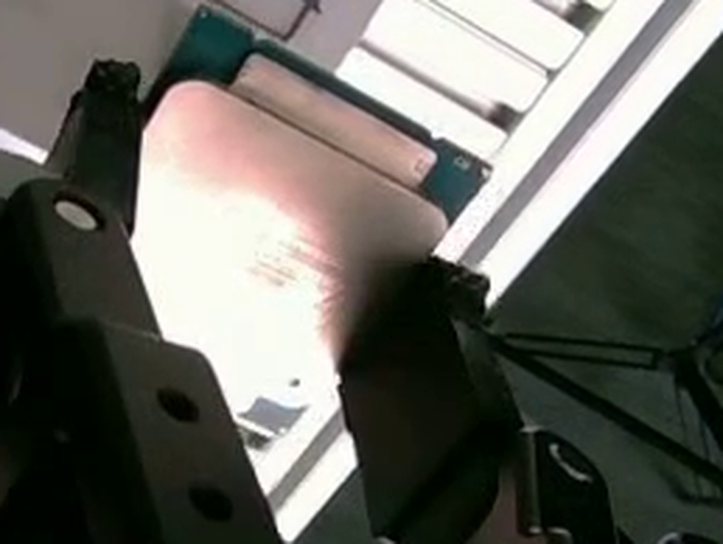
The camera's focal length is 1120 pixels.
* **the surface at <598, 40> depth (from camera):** 37 centimeters
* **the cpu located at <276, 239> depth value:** 15 centimeters
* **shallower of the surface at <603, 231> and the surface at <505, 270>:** The surface at <505, 270>
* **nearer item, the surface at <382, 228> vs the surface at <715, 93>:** The surface at <382, 228>
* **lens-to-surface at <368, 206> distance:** 15 centimeters
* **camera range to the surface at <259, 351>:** 16 centimeters
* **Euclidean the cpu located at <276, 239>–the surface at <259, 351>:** 2 centimeters
